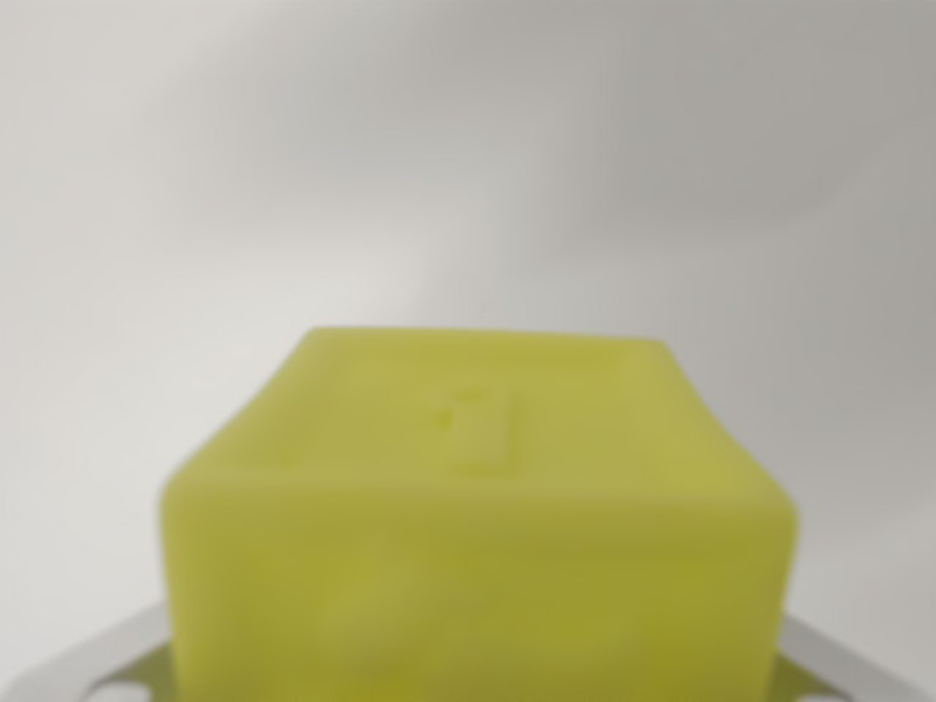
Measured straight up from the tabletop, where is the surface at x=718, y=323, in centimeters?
about 0.0 centimetres

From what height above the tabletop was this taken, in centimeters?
about 21.8 centimetres

